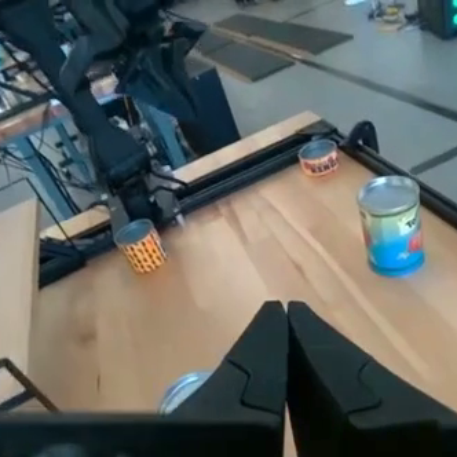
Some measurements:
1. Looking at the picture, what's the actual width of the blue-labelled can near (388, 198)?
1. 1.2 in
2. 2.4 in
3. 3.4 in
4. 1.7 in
2
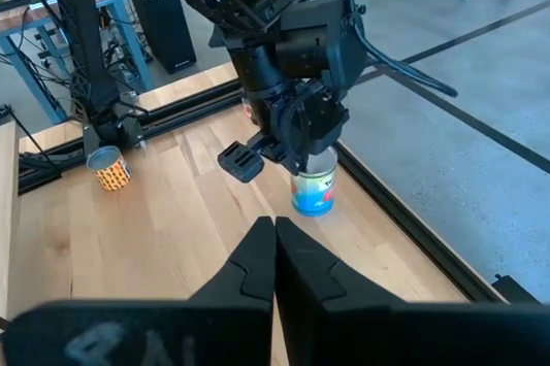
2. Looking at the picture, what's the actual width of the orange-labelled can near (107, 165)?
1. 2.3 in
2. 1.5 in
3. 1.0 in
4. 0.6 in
1
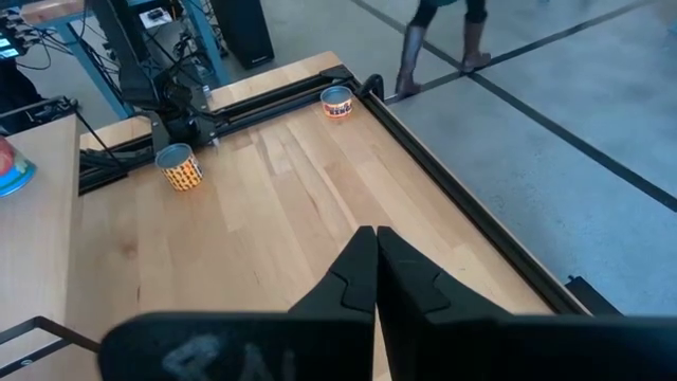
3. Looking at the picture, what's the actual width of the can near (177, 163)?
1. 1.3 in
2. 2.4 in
2
